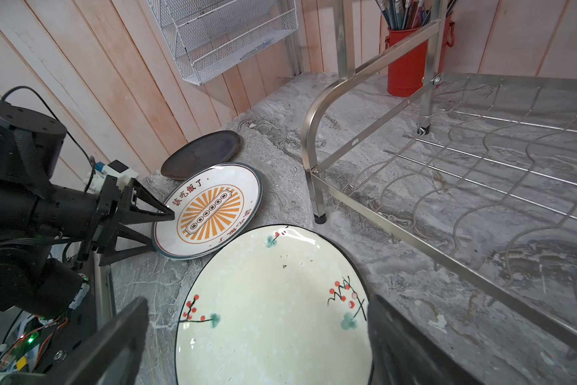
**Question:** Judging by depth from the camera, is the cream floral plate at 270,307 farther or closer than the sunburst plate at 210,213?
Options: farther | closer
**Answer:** closer

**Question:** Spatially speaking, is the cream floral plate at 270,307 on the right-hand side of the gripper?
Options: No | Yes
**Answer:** Yes

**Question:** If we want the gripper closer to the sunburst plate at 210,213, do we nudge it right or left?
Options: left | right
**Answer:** left

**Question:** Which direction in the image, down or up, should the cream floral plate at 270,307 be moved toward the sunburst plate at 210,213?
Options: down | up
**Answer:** up

